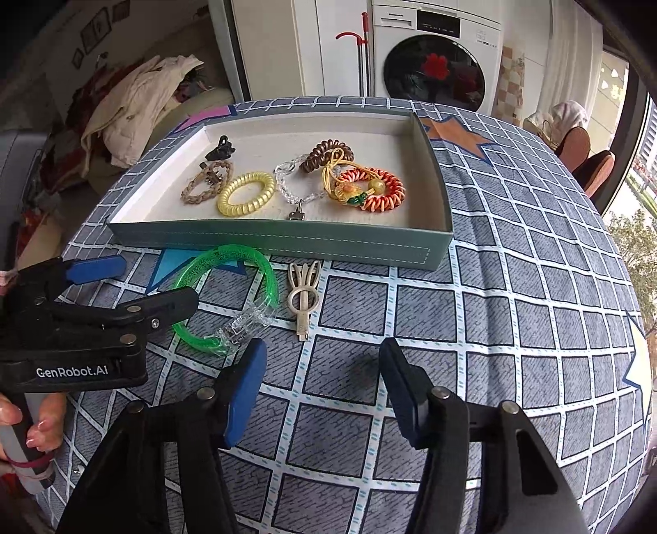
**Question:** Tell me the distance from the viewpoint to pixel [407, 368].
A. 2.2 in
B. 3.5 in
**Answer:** B. 3.5 in

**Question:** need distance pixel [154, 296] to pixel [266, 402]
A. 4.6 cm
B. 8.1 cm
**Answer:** B. 8.1 cm

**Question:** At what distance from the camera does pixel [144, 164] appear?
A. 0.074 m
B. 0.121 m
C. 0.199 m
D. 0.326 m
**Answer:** D. 0.326 m

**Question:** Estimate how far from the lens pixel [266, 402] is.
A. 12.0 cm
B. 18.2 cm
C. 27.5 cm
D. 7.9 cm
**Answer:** A. 12.0 cm

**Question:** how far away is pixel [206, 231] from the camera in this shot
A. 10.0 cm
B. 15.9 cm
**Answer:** B. 15.9 cm

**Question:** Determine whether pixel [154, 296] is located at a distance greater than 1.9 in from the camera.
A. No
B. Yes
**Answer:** B. Yes

